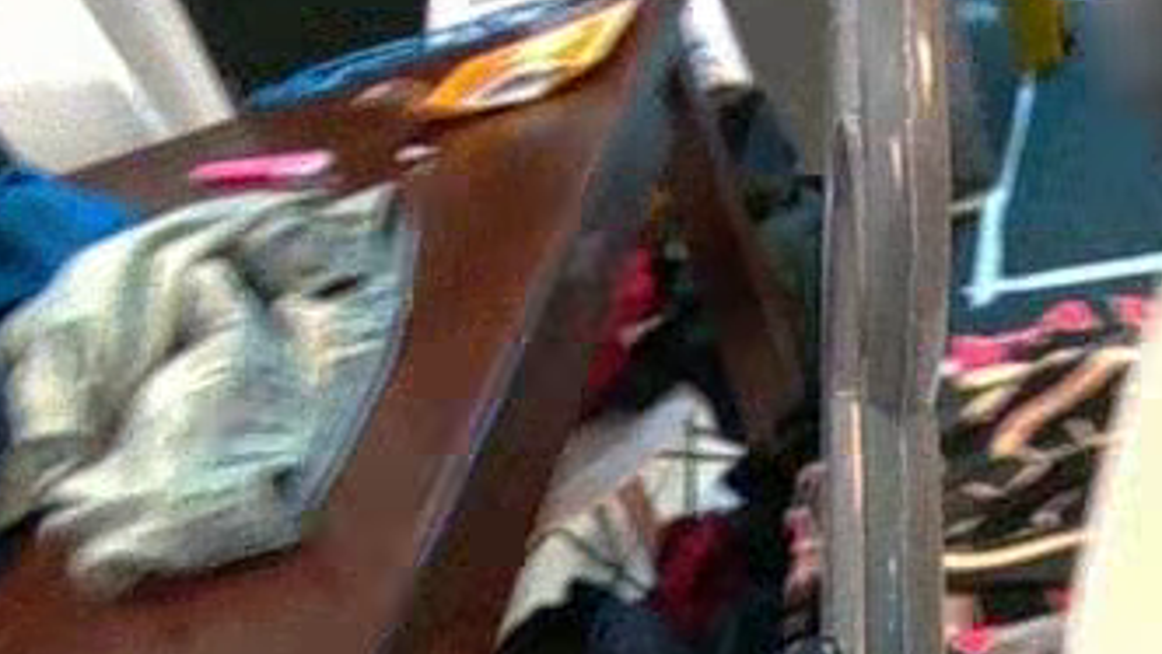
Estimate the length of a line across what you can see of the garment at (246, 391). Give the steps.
True size ≈ 12.5 cm
Edges: (12, 397), (376, 388)
Apparent size = √((376 − 12)² + (397 − 388)²) = 364 px
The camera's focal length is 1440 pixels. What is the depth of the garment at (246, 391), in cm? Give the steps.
Depth = focal length × true size ÷ apparent size = 1440 × 12.5 ÷ 364 = 49.5 cm
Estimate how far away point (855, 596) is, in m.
0.083
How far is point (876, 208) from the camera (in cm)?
8.7
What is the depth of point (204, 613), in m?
0.390
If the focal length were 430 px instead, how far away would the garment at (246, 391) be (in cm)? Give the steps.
Depth = focal length × true size ÷ apparent size = 430 × 12.5 ÷ 364 = 14.8 cm
